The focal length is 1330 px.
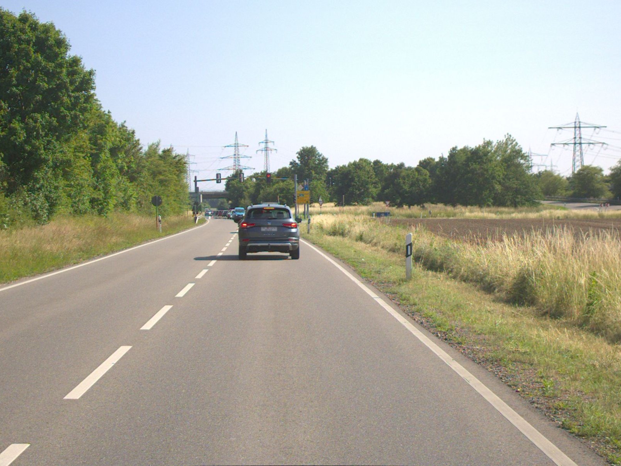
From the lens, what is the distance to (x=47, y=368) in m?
12.3

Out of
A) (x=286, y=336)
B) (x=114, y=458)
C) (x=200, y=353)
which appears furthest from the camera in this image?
(x=286, y=336)

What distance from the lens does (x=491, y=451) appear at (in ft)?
27.3

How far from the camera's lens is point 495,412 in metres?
9.96

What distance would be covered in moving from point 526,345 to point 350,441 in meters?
6.66

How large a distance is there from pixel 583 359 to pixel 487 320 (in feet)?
14.6

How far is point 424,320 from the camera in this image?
17.9 metres

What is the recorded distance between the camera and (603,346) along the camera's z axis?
596 inches

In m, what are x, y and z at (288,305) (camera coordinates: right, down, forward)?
(-0.34, 1.09, 20.23)

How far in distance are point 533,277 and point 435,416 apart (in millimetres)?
13562

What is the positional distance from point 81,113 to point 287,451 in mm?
45751

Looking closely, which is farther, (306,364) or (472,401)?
(306,364)

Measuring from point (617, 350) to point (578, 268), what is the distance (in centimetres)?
622

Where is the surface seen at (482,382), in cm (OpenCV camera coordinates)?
(150, 129, 1161)

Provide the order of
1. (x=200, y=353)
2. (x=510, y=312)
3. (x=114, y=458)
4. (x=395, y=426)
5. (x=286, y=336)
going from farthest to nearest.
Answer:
(x=510, y=312) → (x=286, y=336) → (x=200, y=353) → (x=395, y=426) → (x=114, y=458)

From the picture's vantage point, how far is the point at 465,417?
9.73m

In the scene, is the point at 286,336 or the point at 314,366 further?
the point at 286,336

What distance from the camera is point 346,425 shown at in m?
9.30

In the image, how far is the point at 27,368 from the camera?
1222 centimetres

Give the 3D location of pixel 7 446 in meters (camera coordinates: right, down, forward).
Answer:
(-1.89, 1.33, 8.29)

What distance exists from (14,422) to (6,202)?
119 feet

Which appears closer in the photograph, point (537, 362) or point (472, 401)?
point (472, 401)

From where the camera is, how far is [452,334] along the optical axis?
16.2 metres
